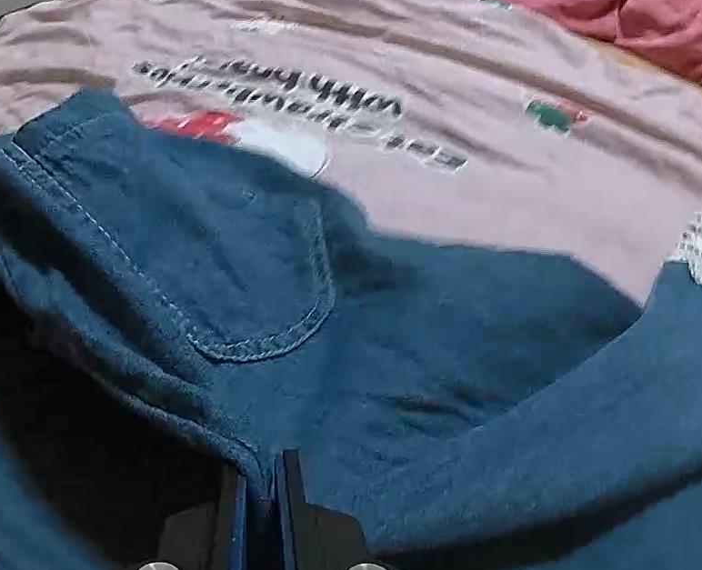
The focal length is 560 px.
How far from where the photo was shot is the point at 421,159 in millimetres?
326

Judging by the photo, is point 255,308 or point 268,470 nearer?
point 268,470

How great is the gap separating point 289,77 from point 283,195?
22.8 cm

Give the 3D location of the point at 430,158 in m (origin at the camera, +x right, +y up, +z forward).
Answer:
(0.049, 0.076, 0.329)

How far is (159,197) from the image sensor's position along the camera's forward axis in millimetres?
162

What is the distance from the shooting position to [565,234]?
28.3 cm

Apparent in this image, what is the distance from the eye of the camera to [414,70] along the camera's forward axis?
0.42m

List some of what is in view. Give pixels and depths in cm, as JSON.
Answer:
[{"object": "pants", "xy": [265, 295], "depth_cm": 16.2}]

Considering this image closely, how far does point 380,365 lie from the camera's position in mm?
152

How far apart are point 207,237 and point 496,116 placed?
0.28 meters

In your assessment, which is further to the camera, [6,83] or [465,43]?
[465,43]

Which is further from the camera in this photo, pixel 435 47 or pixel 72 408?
pixel 435 47

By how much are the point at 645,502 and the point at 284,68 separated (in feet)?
1.21

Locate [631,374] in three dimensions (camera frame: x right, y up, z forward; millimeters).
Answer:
(89, -26, 158)

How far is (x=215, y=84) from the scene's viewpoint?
15.42 inches

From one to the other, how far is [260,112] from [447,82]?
15.1cm

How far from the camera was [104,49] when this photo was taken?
431 millimetres

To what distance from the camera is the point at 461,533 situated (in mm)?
120
